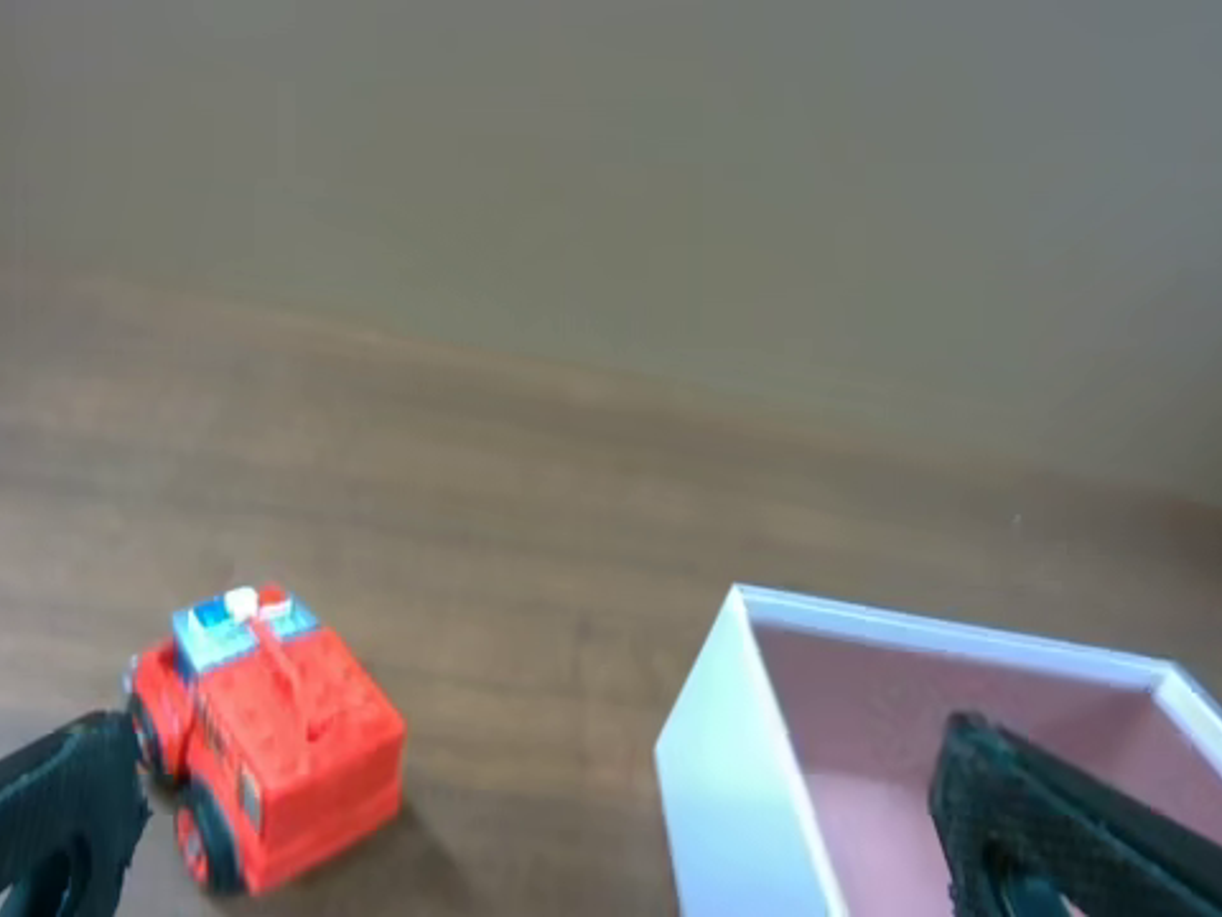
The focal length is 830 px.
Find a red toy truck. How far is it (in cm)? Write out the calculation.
Position in the image: (266, 722)
Endpoints: (212, 600), (323, 860)
Size in pixels = sqrt((323 - 212)^2 + (860 - 600)^2) = 283 px
True size: about 8.0 cm
Depth = focal length * true size / size in pixels = 830 * 8.0 / 283 = 23.5 cm
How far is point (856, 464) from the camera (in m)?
0.60
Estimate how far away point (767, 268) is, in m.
0.60
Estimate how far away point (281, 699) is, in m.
0.22
